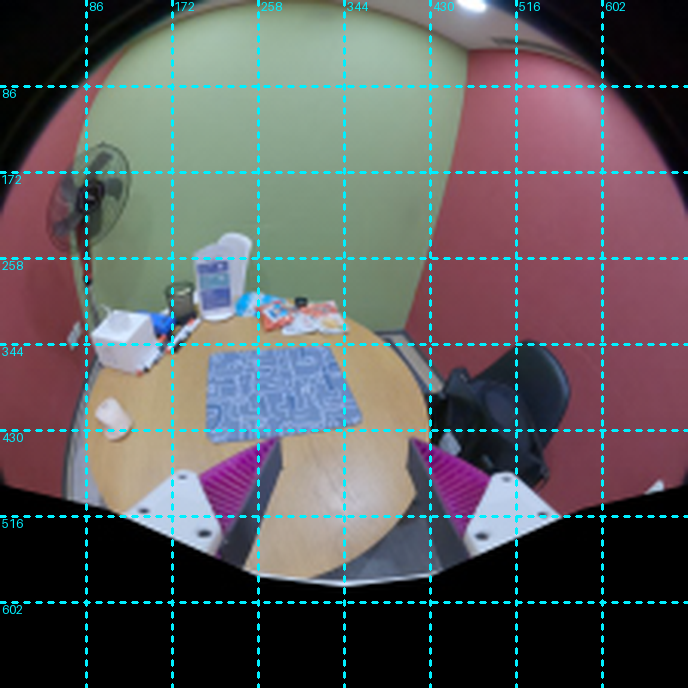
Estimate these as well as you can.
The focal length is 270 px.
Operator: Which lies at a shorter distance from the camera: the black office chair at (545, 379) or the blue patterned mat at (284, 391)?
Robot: the blue patterned mat
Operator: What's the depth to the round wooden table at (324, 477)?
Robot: 0.403 m
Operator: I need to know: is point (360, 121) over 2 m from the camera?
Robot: no
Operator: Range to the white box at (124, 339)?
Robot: 0.431 m
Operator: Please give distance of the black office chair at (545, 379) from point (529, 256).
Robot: 0.686 m
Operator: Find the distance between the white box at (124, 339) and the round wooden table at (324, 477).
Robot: 0.498 m
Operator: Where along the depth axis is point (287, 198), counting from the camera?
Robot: 1.262 m
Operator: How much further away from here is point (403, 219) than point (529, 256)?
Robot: 0.528 m
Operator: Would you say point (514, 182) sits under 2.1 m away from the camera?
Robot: yes
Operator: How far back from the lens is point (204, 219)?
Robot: 1.158 m
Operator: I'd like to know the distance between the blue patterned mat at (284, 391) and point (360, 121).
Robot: 1.432 m
